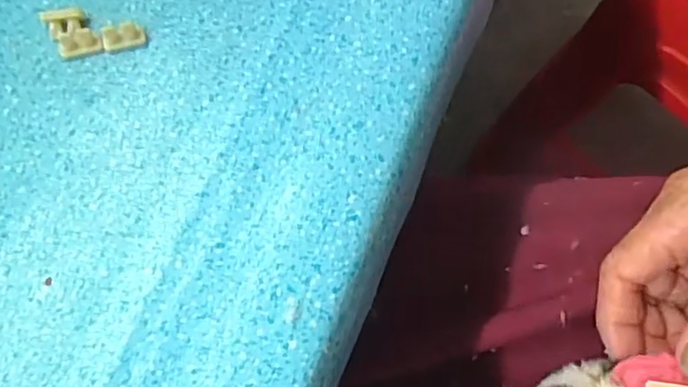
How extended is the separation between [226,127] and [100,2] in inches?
3.31

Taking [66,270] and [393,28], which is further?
[393,28]

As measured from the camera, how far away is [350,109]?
0.821 feet

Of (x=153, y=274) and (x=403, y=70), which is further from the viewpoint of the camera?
(x=403, y=70)

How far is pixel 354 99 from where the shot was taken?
252 millimetres

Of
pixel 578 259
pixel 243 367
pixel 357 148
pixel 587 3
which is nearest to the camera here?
pixel 243 367

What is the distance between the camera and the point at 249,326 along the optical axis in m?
0.221

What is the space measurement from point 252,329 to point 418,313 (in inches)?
6.29

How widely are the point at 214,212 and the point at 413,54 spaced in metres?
0.105

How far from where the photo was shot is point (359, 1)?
269mm

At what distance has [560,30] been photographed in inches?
47.08

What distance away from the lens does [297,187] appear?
0.782 ft

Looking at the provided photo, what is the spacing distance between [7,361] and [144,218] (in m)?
0.068

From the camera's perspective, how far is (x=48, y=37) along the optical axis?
26.1 cm

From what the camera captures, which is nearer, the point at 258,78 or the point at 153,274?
the point at 153,274

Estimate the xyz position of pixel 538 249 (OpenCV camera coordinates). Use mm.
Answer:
(114, 33, 362)

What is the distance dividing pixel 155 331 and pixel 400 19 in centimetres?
16.0

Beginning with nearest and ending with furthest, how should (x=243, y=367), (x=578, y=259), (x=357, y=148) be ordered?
1. (x=243, y=367)
2. (x=357, y=148)
3. (x=578, y=259)

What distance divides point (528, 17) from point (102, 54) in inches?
42.33

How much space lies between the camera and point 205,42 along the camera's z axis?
0.262 meters

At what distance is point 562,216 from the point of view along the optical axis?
36.4 centimetres

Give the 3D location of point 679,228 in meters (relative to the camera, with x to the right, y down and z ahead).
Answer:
(0.130, 0.013, 0.238)

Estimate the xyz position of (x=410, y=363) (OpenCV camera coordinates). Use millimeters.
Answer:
(38, 97, 350)
